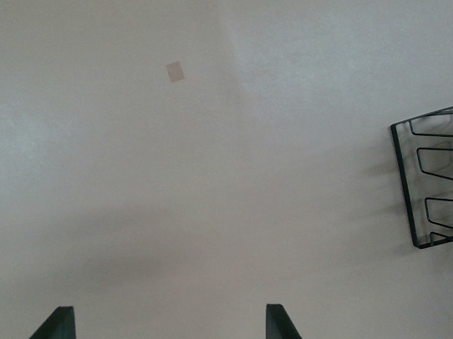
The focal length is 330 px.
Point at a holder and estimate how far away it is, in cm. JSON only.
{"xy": [428, 181], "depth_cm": 55.0}
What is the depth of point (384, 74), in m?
0.525
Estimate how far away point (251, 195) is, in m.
0.562
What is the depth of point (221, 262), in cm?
58.3
